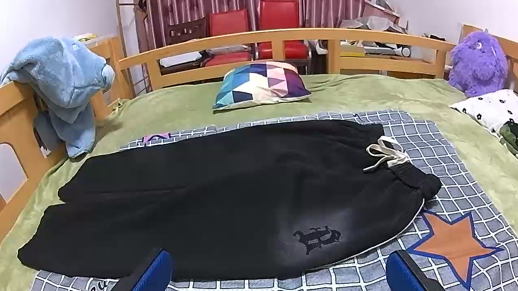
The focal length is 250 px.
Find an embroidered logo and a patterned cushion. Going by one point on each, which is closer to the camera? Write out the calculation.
Embroidered logo: pixel (317, 237), depth: about 38.2 cm
Patterned cushion: pixel (262, 84), depth: about 88.6 cm
Comparison: 38.2 < 88.6
Closer to the camera: embroidered logo
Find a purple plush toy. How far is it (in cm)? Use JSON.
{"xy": [478, 64], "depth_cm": 82.8}
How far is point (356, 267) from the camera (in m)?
0.349
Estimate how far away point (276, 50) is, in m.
1.076
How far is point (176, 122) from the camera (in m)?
0.844
